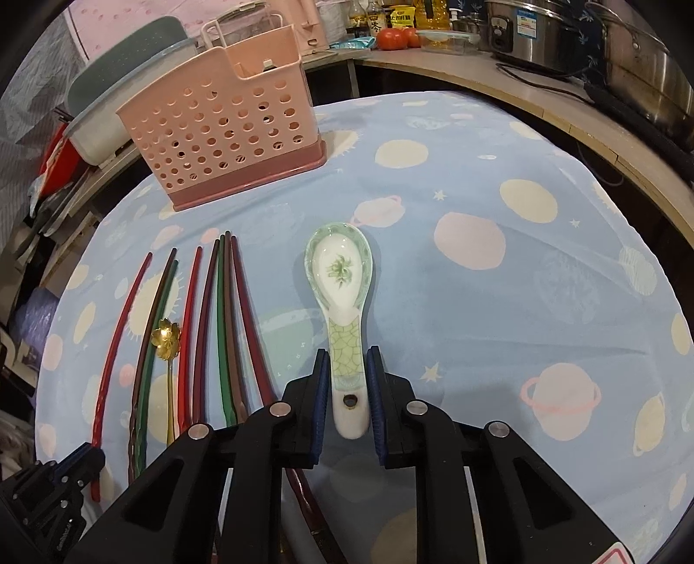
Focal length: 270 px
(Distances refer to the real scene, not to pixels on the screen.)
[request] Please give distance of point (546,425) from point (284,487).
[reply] 5 in
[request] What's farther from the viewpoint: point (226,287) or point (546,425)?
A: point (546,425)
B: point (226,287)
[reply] B
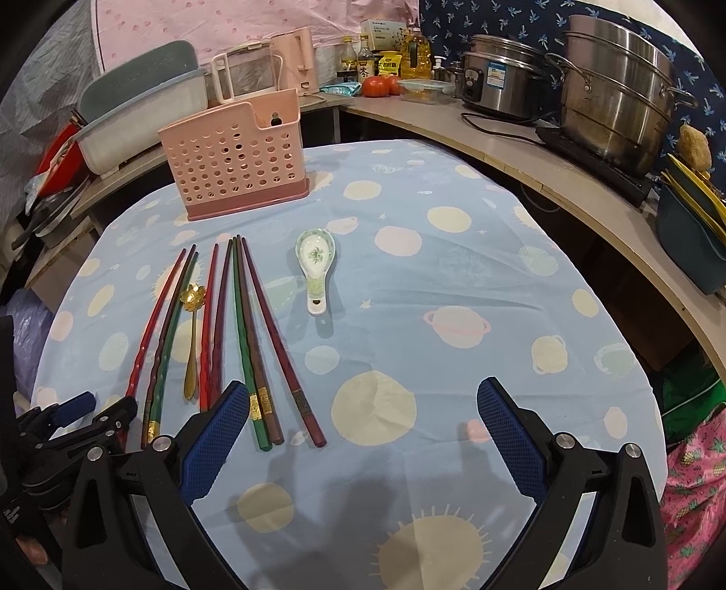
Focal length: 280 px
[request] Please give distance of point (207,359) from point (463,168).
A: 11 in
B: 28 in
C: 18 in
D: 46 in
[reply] C
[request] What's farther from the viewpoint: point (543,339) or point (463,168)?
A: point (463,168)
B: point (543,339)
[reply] A
